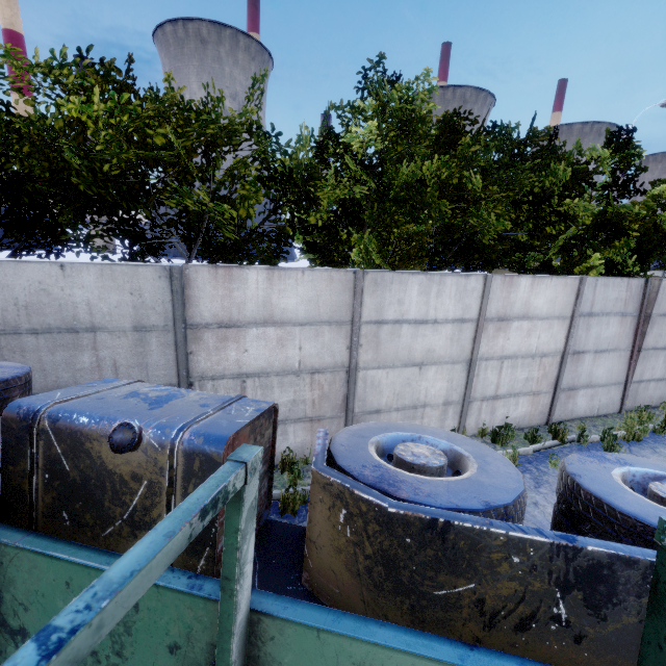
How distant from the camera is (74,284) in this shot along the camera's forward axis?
4.45 meters

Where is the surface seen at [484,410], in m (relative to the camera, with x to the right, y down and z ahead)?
(3.49, 1.79, 7.67)

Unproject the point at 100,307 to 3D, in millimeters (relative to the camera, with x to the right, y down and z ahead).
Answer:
(-3230, -354, 4625)

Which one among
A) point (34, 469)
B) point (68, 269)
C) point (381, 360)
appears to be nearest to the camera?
point (34, 469)

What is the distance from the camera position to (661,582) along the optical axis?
1070mm

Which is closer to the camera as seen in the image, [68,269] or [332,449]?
[332,449]

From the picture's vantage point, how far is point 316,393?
244 inches

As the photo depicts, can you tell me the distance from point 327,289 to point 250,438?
3.96 m

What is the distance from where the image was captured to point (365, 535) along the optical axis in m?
1.62

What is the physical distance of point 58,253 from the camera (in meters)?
10.9

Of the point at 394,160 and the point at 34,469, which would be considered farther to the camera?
the point at 394,160

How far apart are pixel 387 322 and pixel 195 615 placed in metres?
5.23

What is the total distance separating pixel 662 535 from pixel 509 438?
24.6 ft

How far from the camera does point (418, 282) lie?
6188 mm

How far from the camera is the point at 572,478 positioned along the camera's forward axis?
213cm

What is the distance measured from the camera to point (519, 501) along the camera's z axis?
1.83 metres

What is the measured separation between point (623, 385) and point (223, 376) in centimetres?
1054

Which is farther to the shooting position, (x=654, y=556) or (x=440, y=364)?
(x=440, y=364)

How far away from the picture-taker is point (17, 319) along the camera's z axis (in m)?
4.37

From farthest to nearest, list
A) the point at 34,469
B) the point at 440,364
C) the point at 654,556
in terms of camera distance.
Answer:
the point at 440,364, the point at 34,469, the point at 654,556

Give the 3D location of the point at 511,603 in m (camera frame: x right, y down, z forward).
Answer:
(0.78, 1.18, 1.46)

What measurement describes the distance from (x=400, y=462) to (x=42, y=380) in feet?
16.9

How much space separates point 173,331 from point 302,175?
3.41 m
